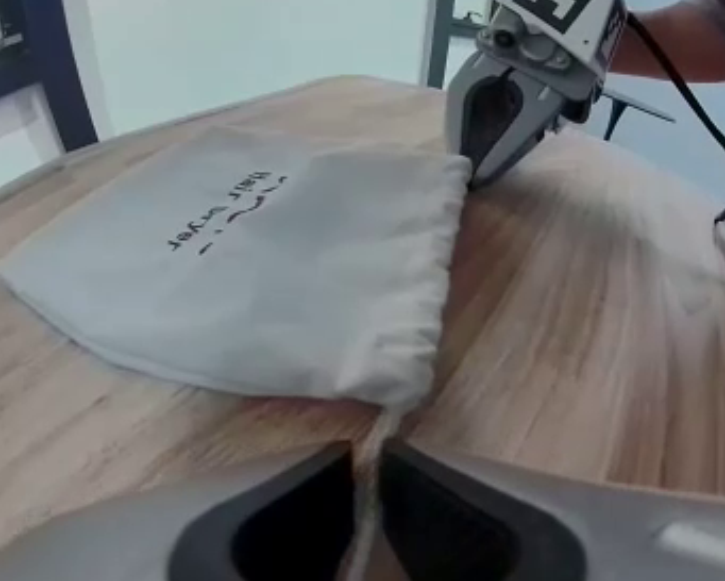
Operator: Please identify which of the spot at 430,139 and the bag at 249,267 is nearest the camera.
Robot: bag at 249,267
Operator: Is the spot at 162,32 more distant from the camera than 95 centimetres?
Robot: No
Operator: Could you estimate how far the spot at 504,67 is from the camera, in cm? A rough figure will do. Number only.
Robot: 21
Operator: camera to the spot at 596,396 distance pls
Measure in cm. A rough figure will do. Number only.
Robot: 12
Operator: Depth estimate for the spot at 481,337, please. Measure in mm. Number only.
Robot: 143
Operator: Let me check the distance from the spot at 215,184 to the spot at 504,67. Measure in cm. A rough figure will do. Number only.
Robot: 24
